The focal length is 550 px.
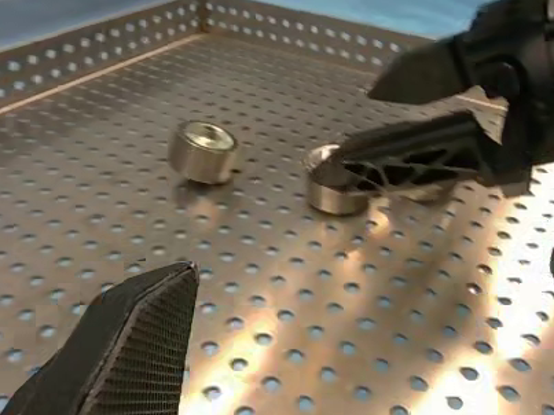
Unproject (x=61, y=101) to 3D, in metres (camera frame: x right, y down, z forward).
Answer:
(-0.149, -0.074, 0.385)

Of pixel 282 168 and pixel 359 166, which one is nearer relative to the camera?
pixel 359 166

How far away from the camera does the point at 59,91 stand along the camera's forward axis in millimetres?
399

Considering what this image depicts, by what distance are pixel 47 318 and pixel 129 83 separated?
22.5cm

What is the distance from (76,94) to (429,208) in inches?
10.32

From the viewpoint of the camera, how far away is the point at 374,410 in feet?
0.66

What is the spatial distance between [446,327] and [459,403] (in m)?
0.04

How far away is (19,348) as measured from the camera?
0.22m

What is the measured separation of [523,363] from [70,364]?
198 millimetres

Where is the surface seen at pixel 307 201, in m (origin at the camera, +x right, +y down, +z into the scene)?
(0.017, -0.003, 0.298)

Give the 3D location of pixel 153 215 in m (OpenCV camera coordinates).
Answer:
(-0.064, 0.004, 0.290)

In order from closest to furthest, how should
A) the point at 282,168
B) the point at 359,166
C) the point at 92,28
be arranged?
the point at 359,166, the point at 282,168, the point at 92,28

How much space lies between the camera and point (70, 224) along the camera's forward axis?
283 mm

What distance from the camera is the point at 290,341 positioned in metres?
0.23

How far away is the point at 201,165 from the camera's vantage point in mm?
296

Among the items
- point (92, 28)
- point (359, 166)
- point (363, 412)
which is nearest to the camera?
point (363, 412)

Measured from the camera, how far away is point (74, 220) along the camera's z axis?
28.6 centimetres

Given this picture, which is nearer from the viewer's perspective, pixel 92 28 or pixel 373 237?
pixel 373 237

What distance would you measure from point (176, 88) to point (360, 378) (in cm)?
27.3

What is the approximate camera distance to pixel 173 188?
0.31 metres

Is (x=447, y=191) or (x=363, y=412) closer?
(x=363, y=412)

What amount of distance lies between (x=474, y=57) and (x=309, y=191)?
0.12 meters

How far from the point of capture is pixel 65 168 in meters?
0.32
